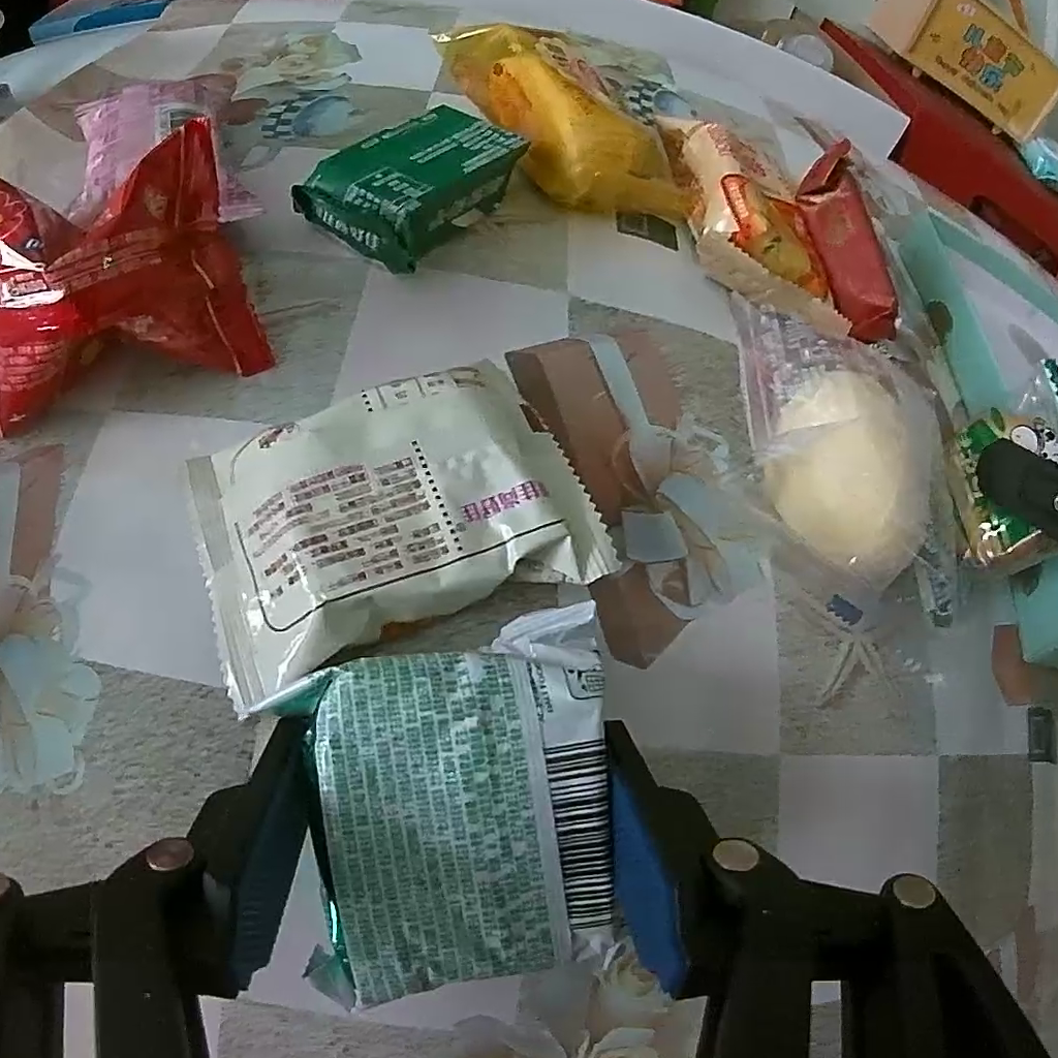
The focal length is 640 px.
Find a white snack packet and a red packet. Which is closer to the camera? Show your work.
White snack packet: at (399, 503), depth ≈ 12.9 cm
Red packet: at (830, 195), depth ≈ 16.0 cm
Depths: 12.9 < 16.0
Answer: white snack packet
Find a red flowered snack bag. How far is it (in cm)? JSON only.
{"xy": [152, 270], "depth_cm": 12.0}
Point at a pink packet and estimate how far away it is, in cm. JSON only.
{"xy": [129, 121], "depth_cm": 15.0}
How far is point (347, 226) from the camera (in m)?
0.166
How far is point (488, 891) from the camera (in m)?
0.091
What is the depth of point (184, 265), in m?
0.130
